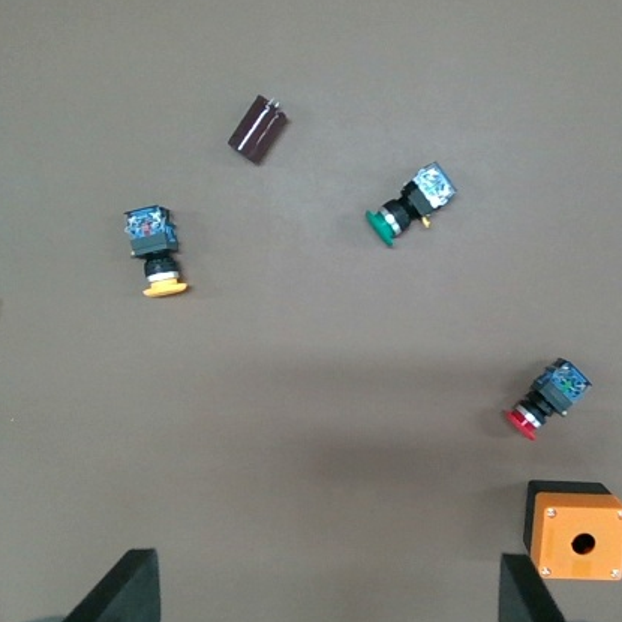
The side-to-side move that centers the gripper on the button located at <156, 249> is 18.0 cm to the left.
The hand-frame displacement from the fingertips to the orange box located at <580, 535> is 20.7 cm to the right, 15.1 cm down and 35.5 cm forward.
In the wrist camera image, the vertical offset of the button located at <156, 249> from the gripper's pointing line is 11.2 cm up.
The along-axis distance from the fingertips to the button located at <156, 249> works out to 37.5 cm.
